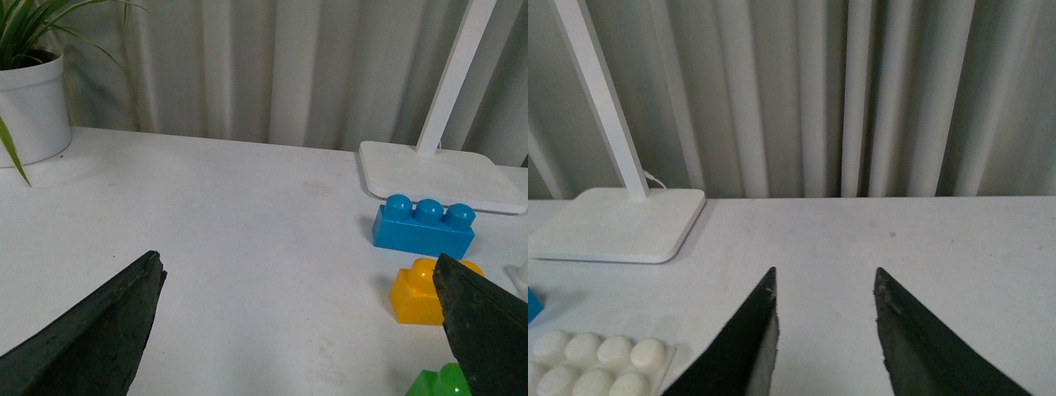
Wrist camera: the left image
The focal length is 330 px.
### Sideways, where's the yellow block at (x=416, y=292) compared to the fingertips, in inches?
right 4.7

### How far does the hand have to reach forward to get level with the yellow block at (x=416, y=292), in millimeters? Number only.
123

